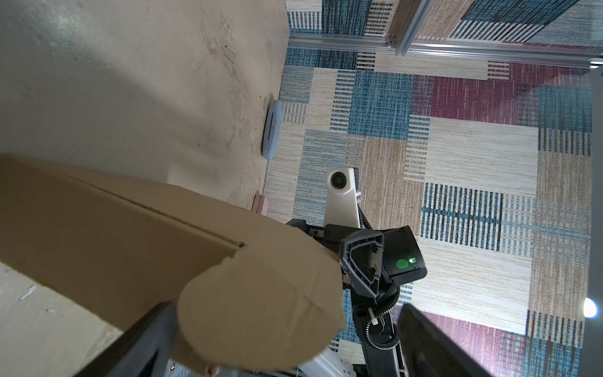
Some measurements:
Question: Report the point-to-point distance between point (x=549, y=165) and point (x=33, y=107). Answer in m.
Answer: 1.074

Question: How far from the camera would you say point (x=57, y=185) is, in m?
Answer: 0.111

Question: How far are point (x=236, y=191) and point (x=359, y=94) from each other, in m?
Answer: 0.549

